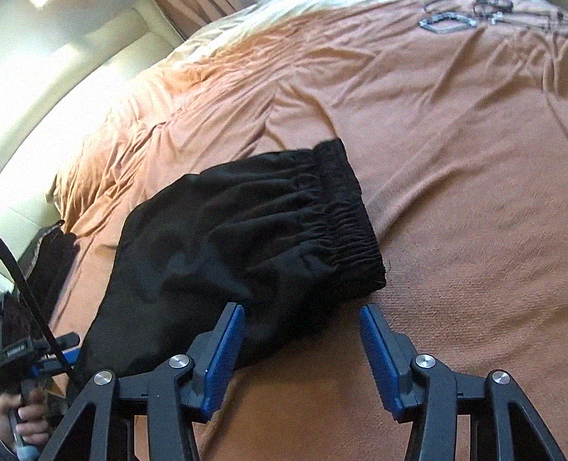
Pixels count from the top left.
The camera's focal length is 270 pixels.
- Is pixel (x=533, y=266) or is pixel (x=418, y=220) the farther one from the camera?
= pixel (x=418, y=220)
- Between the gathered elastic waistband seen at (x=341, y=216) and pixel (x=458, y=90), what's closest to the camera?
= gathered elastic waistband seen at (x=341, y=216)
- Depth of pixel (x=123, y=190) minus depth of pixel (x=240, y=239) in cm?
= 34.8
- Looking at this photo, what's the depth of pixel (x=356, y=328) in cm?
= 17.4
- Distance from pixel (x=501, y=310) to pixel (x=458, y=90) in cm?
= 26.2
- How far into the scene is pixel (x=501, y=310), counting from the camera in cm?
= 12.8
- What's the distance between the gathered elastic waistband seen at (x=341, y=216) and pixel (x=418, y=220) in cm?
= 6.5
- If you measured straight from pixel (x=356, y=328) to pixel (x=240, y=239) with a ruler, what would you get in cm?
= 10.4
